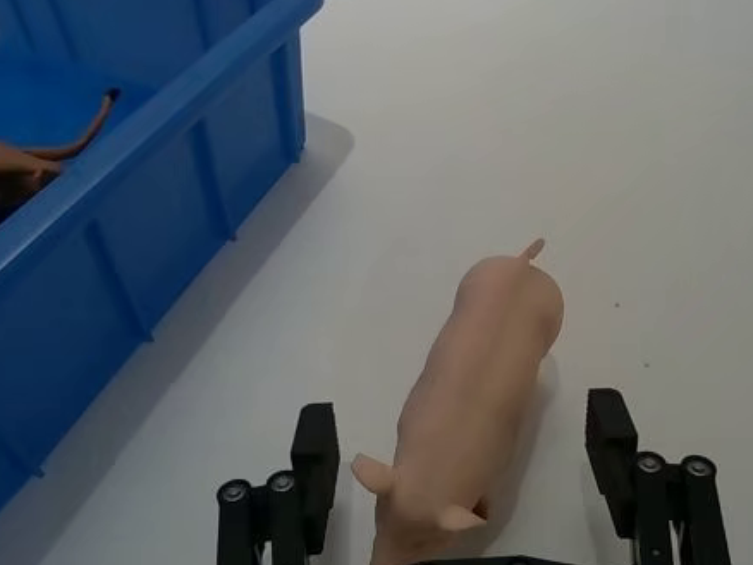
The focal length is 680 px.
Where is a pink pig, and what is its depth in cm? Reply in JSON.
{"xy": [487, 340], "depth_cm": 15.9}
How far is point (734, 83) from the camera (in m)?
0.335
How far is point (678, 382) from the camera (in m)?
0.213
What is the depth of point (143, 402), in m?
0.195
